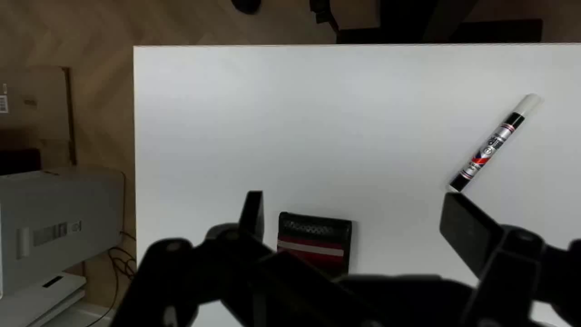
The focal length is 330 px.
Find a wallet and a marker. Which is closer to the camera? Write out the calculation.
Wallet: at (313, 238), depth ≈ 47.6 cm
Marker: at (487, 150), depth ≈ 41.4 cm
Compare the depths: 41.4 < 47.6
Closer: marker
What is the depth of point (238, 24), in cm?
127.0
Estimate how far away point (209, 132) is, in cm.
53.0
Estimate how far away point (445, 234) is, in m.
0.16
